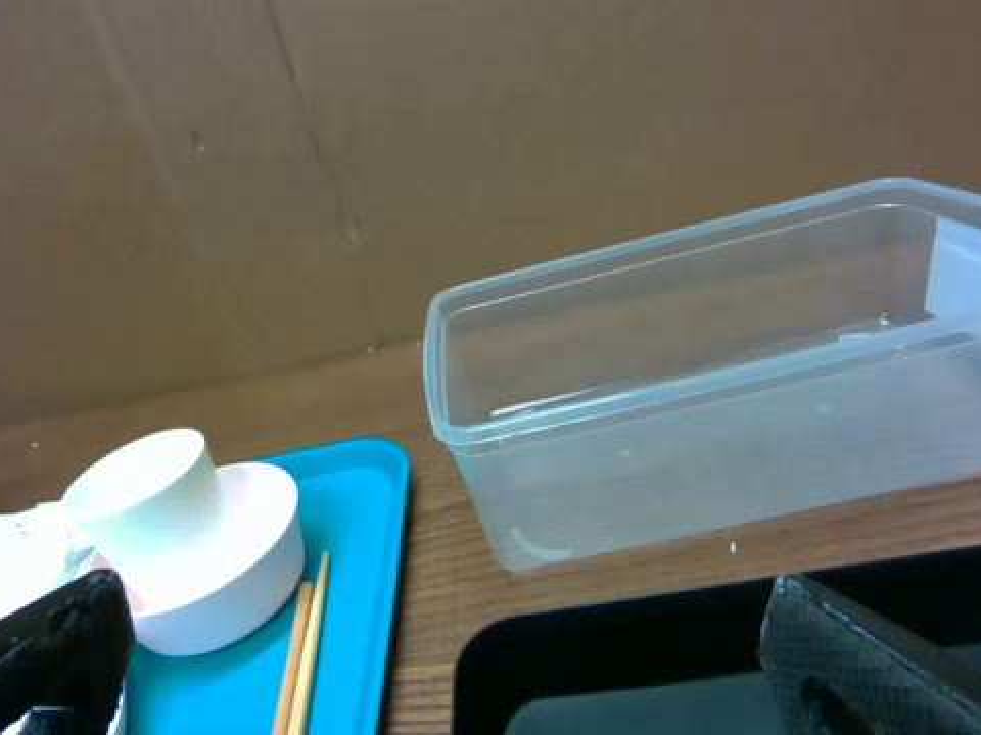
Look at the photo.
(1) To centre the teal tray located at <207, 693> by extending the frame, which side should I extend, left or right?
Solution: left
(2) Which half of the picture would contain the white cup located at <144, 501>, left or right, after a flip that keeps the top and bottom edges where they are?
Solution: right
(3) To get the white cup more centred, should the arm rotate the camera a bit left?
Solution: yes
